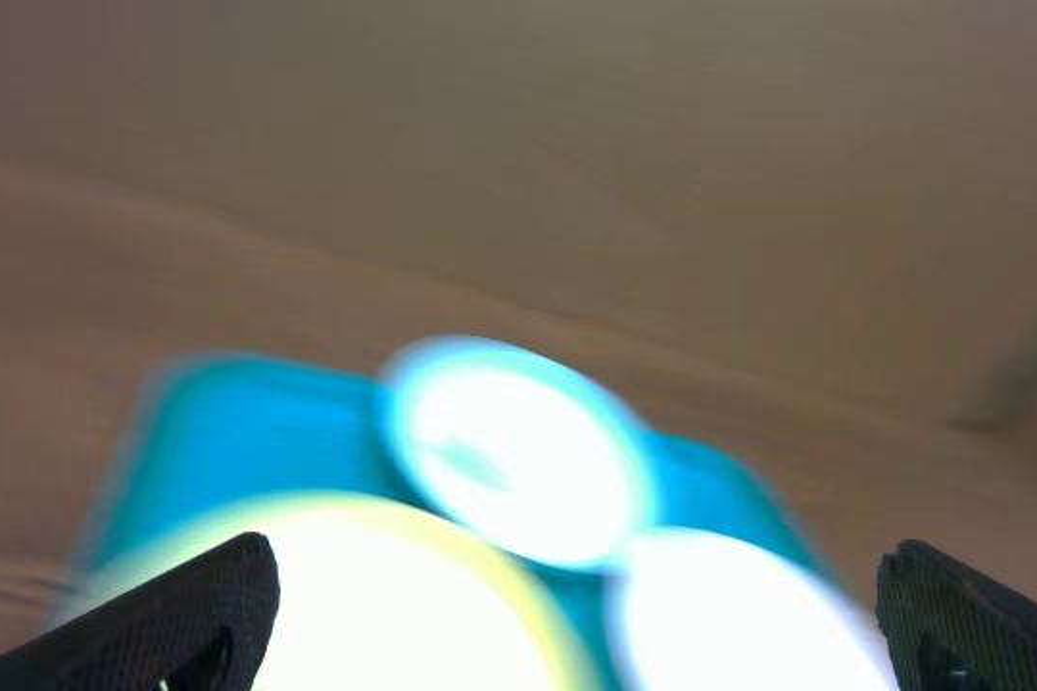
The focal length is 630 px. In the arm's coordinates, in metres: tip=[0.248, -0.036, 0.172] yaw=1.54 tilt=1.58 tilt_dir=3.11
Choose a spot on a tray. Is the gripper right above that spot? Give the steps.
Tray: at (252, 415)
Going straight down, the gripper lands: below the picture
Gap right in the picture ≈ -0.121 m
Gap up in the picture ≈ 0.225 m
Picture right, in the arm's axes = (cos(yaw), sin(yaw)) = (cos(1.54), sin(1.54)) = (0.031, 1.000)
Picture up, in the arm's axes = (-sin(yaw), cos(yaw)) = (-1.000, 0.031)
Move = gap right × picture right + gap up × picture up = -0.121 × (0.031, 1.000) + 0.225 × (-1.000, 0.031) = (-0.229, -0.114) m
New position = tip + move = (0.248, -0.036) + (-0.229, -0.114) = (0.019, -0.150) m
Length of the move = √((-0.229)² + (-0.114)²) = 0.256 m
Lined up (within 0.02 m)? 0.256 ≥ 0.02, so no
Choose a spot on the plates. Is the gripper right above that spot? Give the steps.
Plates: at (511, 452)
Going straight down, the gripper lands: below the picture
Gap right in the picture ≈ 0.028 m
Gap up in the picture ≈ 0.267 m
Picture right, in the arm's axes = (cos(yaw), sin(yaw)) = (cos(1.54), sin(1.54)) = (0.031, 1.000)
Picture up, in the arm's axes = (-sin(yaw), cos(yaw)) = (-1.000, 0.031)
Move = gap right × picture right + gap up × picture up = 0.028 × (0.031, 1.000) + 0.267 × (-1.000, 0.031) = (-0.266, 0.036) m
New position = tip + move = (0.248, -0.036) + (-0.266, 0.036) = (-0.018, 0.000) m
Length of the move = √((-0.266)² + 0.036²) = 0.268 m
Lined up (within 0.02 m)? 0.268 ≥ 0.02, so no
